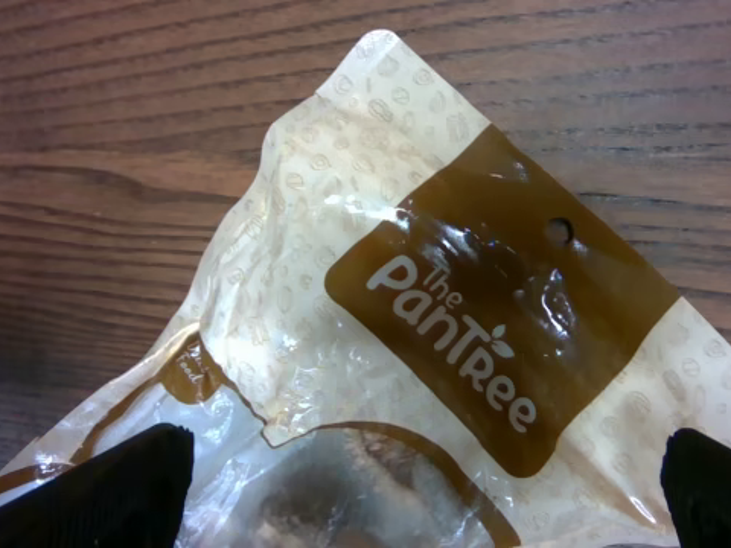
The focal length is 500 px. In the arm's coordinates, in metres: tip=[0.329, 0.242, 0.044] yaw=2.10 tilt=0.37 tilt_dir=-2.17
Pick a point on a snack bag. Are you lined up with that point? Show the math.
Snack bag: pixel (431, 364)
Going straight down, the gripper lands at: (454, 382)
Error right in the image ≈ -0.007 m
Error up in the image ≈ 0.005 m
Image right, in the arm's axes = (cos(yaw), sin(yaw)) = (cos(2.10), sin(2.10)) = (-0.505, 0.863)
Image up, in the arm's axes = (-sin(yaw), cos(yaw)) = (-0.863, -0.505)
Move = error right × image right + error up × image up = -0.007 × (-0.505, 0.863) + 0.005 × (-0.863, -0.505) = (-0.001, -0.009) m
Target = tip + move = (0.329, 0.242) + (-0.001, -0.009) = (0.328, 0.233) m
Length of the move = √((-0.001)² + (-0.009)²) = 0.009 m
Lined up (within 0.02 m)? 0.009 < 0.02, so yes
